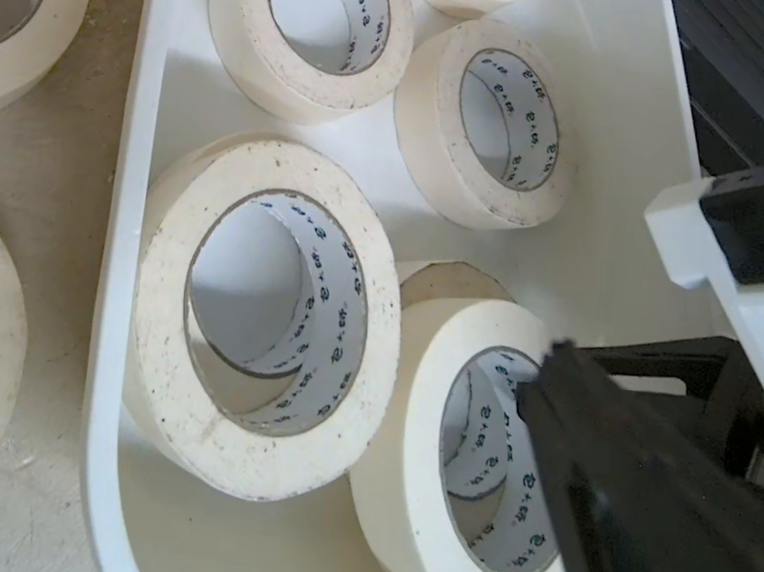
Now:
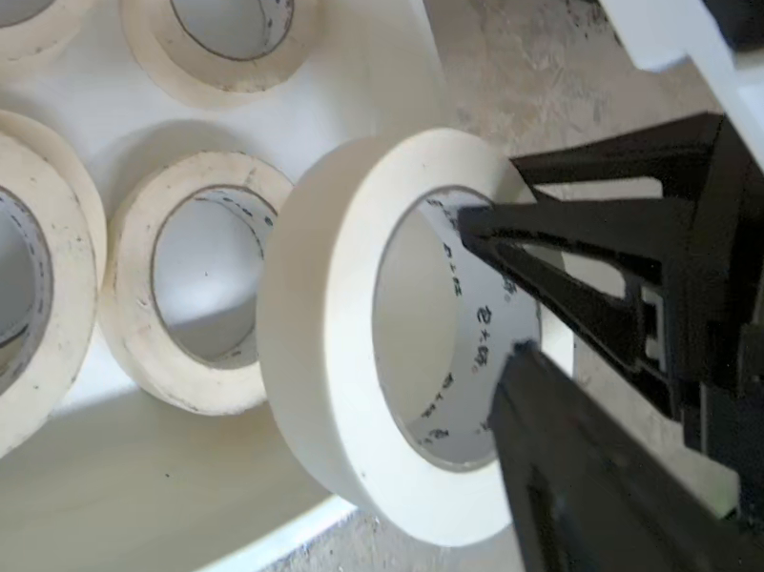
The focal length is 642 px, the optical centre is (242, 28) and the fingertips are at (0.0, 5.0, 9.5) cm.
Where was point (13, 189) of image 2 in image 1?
[350, 232]
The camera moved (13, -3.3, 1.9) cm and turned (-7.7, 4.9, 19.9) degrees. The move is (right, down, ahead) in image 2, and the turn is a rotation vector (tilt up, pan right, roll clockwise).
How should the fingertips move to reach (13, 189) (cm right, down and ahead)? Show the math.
In image 1: (350, 232)
Lens distortion: small
With the camera's turn undone = (350, 232) rotated by (7.7, -4.9, -19.9) degrees = (339, 103)
Shift in x = 339 − 13 = 326 px
Pixels from centre = 339 − 242 = 97 px
Depth = (focal length × move right − pixels from centre × move ahead) ÷ shift = (642 × 13 − 97 × 1.9) ÷ 326 = (8346 − 184.3) ÷ 326 = 8161.7 ÷ 326 = 25.0 cm
Right of the camera ≈ -8.9 cm
Down from the camera ≈ 5.9 cm
Offset = (right, down, depth) − fingertips = (-8.9, 5.9, 25.0) − (0.0, 5.0, 9.5) = (-8.9, 0.9, 15.5) cm
Would closing now pinch that exact spot? no
